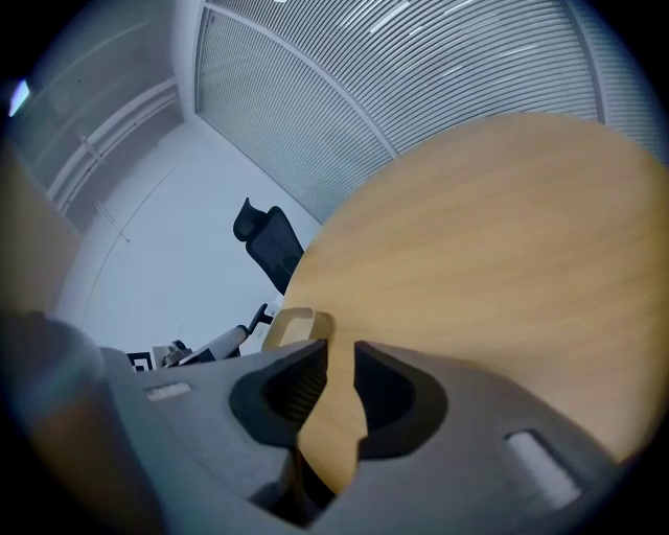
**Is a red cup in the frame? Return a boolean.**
false

